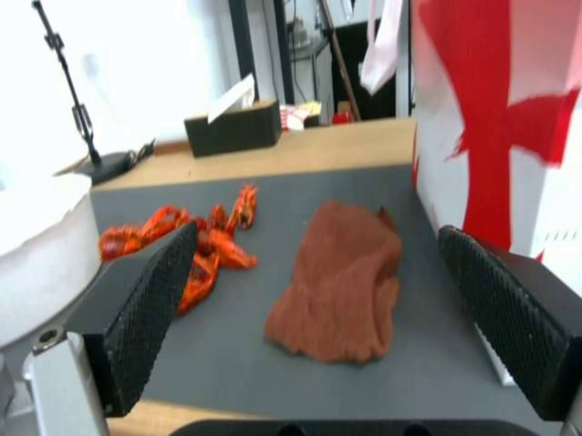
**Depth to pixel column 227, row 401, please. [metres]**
I'd say 0.254 m.

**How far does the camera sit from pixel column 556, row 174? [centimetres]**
Somewhere near 16.6 cm.

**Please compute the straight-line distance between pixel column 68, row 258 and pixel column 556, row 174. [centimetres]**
The distance is about 49.4 cm.

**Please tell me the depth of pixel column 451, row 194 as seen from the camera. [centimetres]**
Around 27.6 cm.

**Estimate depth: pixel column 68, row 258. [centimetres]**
Looks like 38.0 cm.

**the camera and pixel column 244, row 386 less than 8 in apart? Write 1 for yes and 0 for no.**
0

